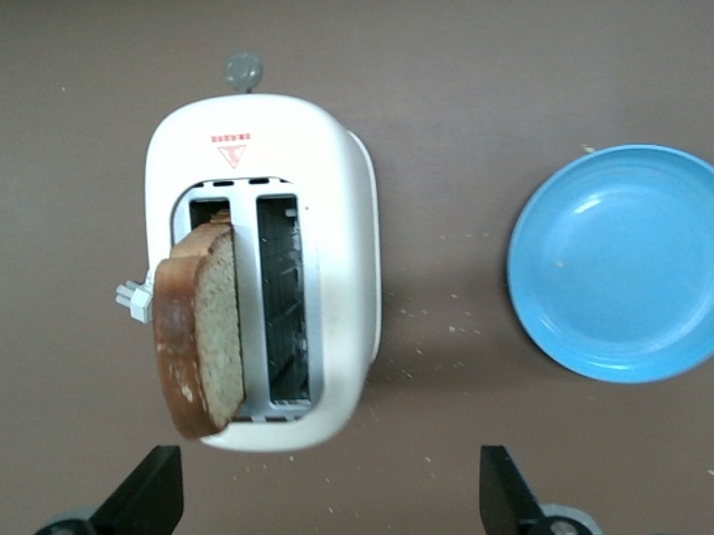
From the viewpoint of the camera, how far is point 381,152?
0.446 m

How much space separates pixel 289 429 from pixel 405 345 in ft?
0.579

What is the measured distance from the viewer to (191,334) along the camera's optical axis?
0.235m

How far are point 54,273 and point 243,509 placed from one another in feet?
0.976

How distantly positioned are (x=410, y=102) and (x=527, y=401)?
28.9 centimetres

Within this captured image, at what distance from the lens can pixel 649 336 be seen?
17.03 inches

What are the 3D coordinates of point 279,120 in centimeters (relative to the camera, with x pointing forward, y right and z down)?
(29.3, -4.5, -8.5)

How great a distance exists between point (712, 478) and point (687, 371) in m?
0.103

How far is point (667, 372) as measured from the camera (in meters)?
0.417

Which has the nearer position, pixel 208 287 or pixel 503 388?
pixel 208 287

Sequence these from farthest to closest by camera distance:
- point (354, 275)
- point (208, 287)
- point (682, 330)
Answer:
point (682, 330) → point (354, 275) → point (208, 287)

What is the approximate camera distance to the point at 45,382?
0.508m

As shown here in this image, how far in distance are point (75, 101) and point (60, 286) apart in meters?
0.177

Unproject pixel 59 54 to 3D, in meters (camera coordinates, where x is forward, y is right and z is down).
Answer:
(0.464, -0.273, -0.196)

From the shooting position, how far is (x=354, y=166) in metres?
0.332

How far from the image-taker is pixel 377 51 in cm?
43.5

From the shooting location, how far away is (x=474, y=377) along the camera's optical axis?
1.518ft

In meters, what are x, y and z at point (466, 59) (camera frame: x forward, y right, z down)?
(0.428, 0.094, -0.178)

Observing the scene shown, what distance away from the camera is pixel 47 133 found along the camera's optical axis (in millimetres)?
475

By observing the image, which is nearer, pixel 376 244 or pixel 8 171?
pixel 376 244

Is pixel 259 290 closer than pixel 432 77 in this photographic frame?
Yes

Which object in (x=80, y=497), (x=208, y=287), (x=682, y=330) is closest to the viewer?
(x=208, y=287)

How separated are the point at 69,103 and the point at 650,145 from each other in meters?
0.509
